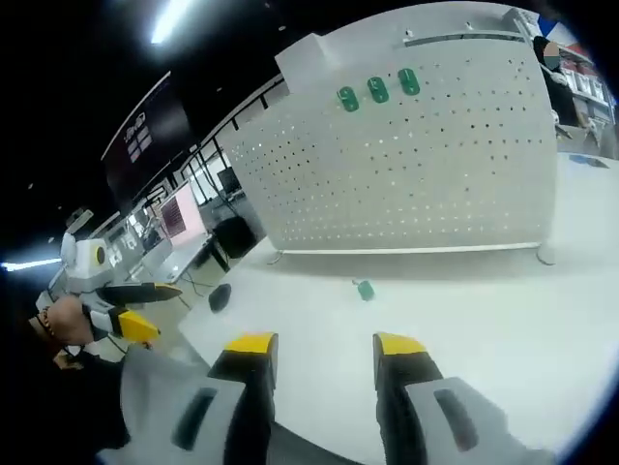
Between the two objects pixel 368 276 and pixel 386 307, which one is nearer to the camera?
pixel 386 307

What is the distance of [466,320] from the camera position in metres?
0.220

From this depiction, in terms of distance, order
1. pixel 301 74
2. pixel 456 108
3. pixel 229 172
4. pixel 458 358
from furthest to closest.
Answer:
pixel 229 172
pixel 301 74
pixel 456 108
pixel 458 358

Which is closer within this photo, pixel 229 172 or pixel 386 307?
pixel 386 307

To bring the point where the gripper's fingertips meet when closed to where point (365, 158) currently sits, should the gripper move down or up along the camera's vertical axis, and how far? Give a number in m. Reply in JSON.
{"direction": "up", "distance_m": 0.193}

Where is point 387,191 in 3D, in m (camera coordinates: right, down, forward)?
(0.115, -0.083, 0.347)

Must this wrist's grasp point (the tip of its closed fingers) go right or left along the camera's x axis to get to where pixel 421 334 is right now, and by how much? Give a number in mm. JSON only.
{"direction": "right", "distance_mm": 125}

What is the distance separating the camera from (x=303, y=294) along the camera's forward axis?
415 mm

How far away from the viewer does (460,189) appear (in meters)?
0.275

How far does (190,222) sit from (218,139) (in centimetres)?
515.9

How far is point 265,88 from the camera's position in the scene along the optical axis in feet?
10.210

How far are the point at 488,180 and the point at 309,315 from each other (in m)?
0.392

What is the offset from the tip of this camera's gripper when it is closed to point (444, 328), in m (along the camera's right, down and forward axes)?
(0.157, 0.070, 0.100)

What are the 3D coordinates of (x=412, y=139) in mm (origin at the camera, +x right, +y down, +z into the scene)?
(140, -154, 271)

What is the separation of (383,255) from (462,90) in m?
0.354

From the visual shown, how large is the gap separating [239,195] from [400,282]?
115.14 inches

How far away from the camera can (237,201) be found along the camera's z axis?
270.9 cm

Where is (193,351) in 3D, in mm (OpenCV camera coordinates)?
(-319, 280, 377)

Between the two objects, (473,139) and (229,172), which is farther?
(229,172)

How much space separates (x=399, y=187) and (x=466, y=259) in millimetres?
184

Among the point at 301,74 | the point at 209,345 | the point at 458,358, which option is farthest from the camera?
the point at 301,74

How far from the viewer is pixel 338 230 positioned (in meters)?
0.454

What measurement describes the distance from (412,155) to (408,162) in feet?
0.046

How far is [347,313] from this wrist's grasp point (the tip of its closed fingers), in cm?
21.6

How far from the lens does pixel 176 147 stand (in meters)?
0.502

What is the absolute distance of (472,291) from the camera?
25.3 cm

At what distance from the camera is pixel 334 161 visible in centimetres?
36.0
